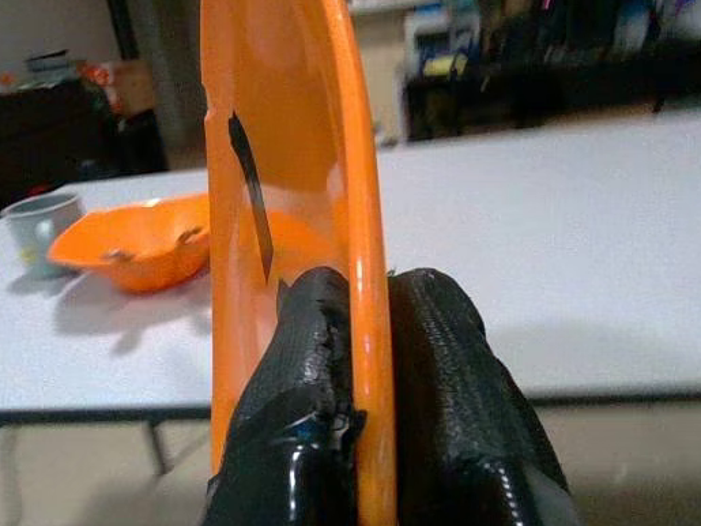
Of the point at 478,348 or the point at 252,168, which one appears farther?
the point at 252,168

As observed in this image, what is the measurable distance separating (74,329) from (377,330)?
469 millimetres

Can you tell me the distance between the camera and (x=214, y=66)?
0.167 metres

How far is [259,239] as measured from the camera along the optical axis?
0.175m

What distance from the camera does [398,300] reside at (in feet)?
0.259

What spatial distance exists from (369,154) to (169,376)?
0.355 m

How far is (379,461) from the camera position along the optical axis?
0.062 m

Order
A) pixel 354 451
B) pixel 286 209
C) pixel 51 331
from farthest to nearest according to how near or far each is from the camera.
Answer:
pixel 51 331 → pixel 286 209 → pixel 354 451

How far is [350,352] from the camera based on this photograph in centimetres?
6.8

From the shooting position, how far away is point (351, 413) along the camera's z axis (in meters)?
0.062

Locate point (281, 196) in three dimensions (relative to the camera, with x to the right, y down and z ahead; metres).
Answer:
(-0.020, -0.019, 0.155)

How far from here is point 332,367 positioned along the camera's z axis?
0.065 m

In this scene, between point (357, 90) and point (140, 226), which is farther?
point (140, 226)

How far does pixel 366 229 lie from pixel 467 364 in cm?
2.1

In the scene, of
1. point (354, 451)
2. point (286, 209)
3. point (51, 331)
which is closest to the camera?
point (354, 451)

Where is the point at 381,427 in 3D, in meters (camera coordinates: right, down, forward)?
(0.003, 0.018, 0.063)

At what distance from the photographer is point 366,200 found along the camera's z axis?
7.5cm

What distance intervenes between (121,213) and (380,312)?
560 millimetres

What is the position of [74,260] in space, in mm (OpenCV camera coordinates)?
(-247, -2, 484)

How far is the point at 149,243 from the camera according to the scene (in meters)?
0.557

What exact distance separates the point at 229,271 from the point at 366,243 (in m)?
0.137

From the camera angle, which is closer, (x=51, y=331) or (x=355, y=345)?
(x=355, y=345)

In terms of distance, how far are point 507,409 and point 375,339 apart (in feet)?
0.054
